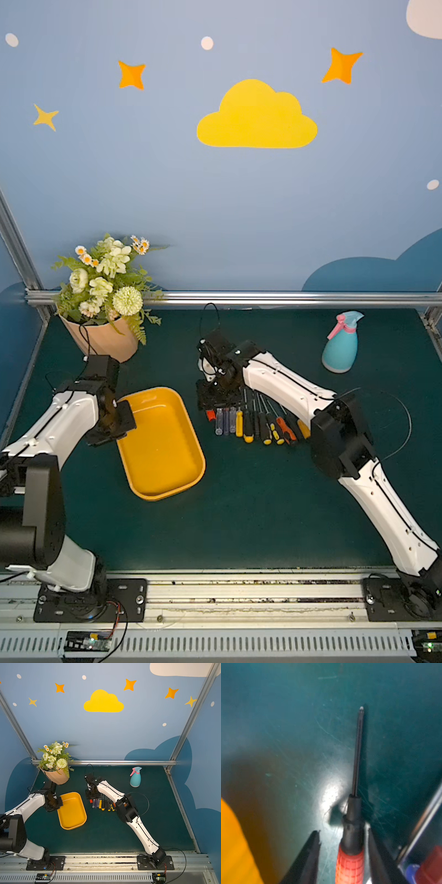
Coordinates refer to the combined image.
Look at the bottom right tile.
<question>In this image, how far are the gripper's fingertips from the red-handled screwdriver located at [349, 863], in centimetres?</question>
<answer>About 1.2 cm.</answer>
